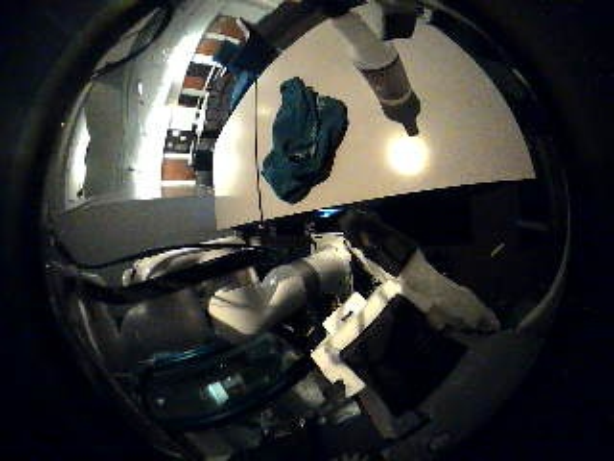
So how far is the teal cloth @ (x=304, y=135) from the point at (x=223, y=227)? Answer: 898 mm
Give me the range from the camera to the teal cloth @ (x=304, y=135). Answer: 363 mm
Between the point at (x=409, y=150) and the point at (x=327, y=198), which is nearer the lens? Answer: the point at (x=409, y=150)
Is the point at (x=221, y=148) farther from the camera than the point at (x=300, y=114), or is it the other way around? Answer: the point at (x=221, y=148)
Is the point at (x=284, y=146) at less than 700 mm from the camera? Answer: yes
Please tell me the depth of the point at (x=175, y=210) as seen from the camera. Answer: 1532 mm
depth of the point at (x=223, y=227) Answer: 976 mm
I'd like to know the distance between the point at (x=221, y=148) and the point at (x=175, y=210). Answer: 1325 mm
